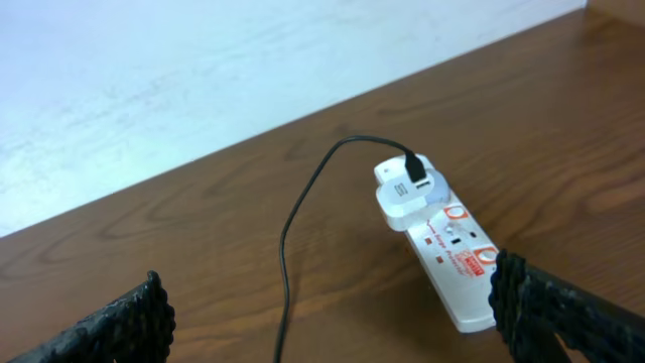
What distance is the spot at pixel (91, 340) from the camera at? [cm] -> 6.6
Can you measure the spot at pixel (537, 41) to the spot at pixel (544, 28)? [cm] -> 4.3
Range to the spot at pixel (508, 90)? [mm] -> 468
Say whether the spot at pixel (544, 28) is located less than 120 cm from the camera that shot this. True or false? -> true
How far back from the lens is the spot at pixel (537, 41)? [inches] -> 20.7
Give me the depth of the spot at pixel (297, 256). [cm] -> 37.9
